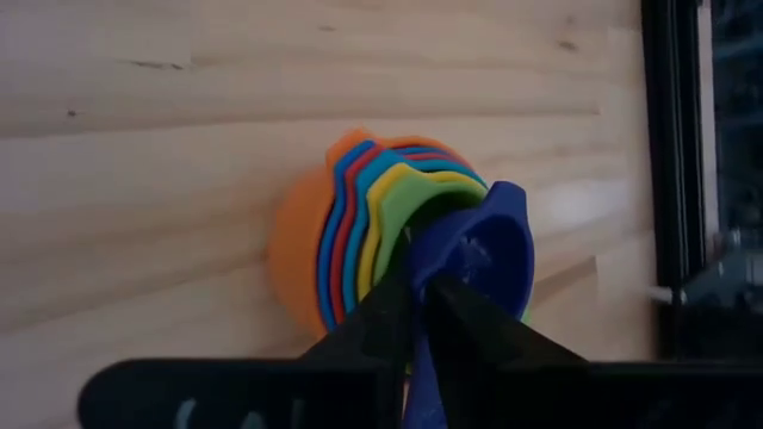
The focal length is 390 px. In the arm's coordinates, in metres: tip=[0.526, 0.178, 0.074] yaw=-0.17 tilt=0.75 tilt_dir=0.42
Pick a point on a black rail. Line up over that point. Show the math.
Black rail: at (674, 131)
Spot straight below the gripper: (303, 267)
Error right in the image: about 0.364 m
Error up in the image: about 0.110 m
Image right, in the arm's axes = (cos(yaw), sin(yaw)) = (cos(-0.17), sin(-0.17)) = (0.986, -0.169)
Image up, in the arm's axes = (-sin(yaw), cos(yaw)) = (0.169, 0.986)
Move = error right * image right + error up * image up = 0.364 * (0.986, -0.169) + 0.110 * (0.169, 0.986) = (0.377, 0.047) m
New position = tip + move = (0.526, 0.178) + (0.377, 0.047) = (0.903, 0.225) m
Distance to move = sqrt(0.377^2 + 0.047^2) = 0.380 m
Lined up already (within 0.02 m)? 0.380 >= 0.02, so no
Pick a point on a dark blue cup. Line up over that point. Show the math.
Dark blue cup: at (491, 244)
Spot straight below the gripper: (303, 267)
Error right in the image: about 0.035 m
Error up in the image: about 0.011 m
Image right, in the arm's axes = (cos(yaw), sin(yaw)) = (cos(-0.17), sin(-0.17)) = (0.986, -0.169)
Image up, in the arm's axes = (-sin(yaw), cos(yaw)) = (0.169, 0.986)
Move = error right * image right + error up * image up = 0.035 * (0.986, -0.169) + 0.011 * (0.169, 0.986) = (0.036, 0.005) m
New position = tip + move = (0.526, 0.178) + (0.036, 0.005) = (0.562, 0.183) m
Distance to move = sqrt(0.036^2 + 0.005^2) = 0.036 m
Lined up already (within 0.02 m)? 0.036 >= 0.02, so no
